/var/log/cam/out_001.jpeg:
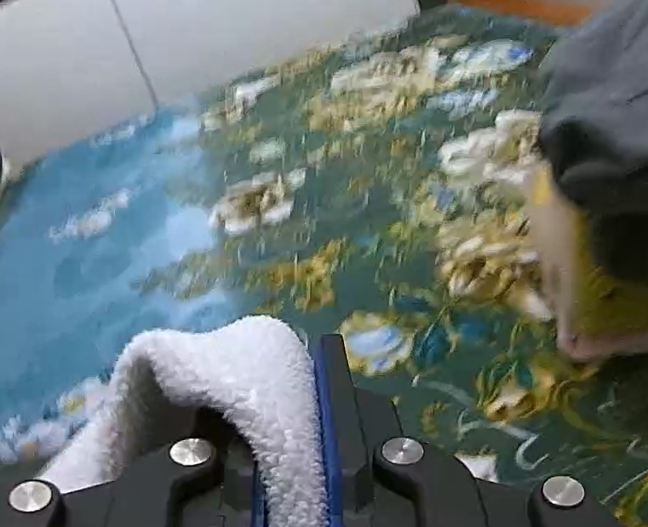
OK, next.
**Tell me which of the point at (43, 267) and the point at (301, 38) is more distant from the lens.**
the point at (301, 38)

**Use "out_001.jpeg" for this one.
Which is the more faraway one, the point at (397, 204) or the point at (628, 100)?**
the point at (397, 204)

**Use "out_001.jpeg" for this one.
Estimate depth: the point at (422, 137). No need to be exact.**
approximately 799 millimeters

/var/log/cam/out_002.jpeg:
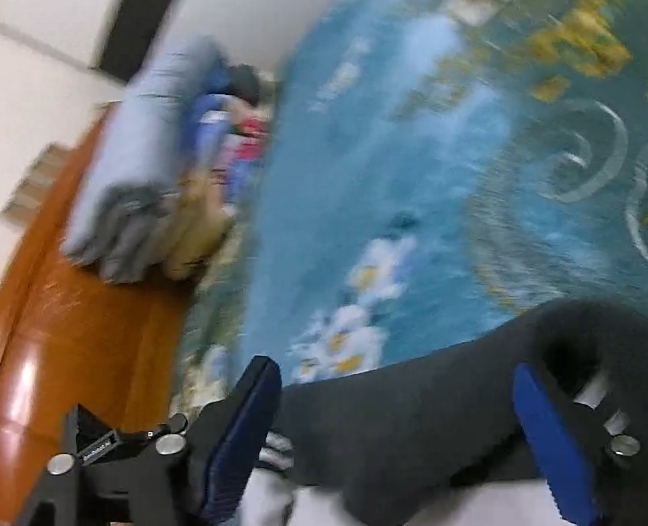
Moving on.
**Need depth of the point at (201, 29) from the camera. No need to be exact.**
approximately 1537 millimeters

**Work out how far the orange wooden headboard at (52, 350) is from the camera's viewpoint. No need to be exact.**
approximately 948 millimeters

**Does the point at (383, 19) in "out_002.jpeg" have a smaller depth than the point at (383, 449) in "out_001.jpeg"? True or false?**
false

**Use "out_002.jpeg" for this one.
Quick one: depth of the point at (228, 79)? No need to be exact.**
approximately 1231 millimeters

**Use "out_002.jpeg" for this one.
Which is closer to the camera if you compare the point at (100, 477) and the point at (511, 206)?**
the point at (100, 477)

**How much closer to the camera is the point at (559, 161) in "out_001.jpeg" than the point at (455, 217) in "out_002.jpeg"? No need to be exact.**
67 millimeters

